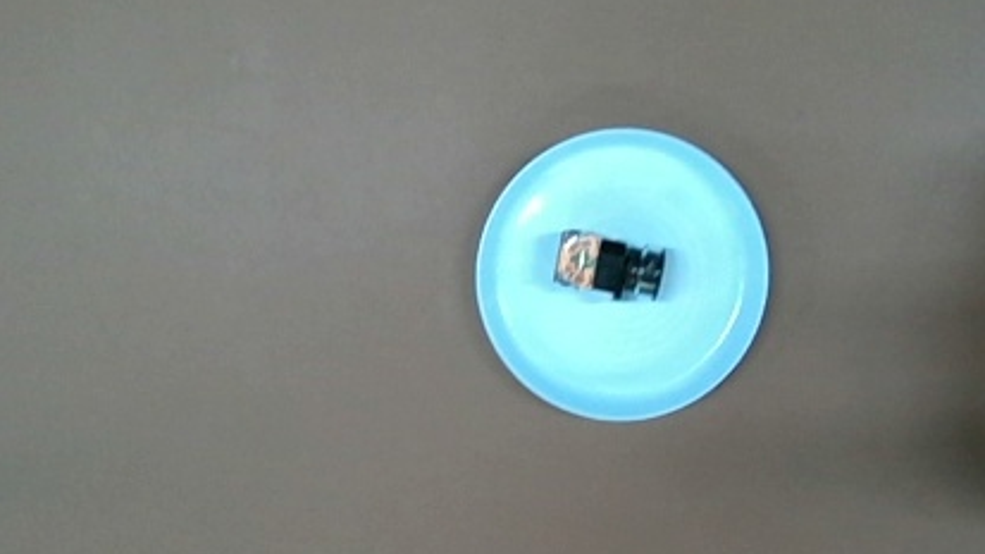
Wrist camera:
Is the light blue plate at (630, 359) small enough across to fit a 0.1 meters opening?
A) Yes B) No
B
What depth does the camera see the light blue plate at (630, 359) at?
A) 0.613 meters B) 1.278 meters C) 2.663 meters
A
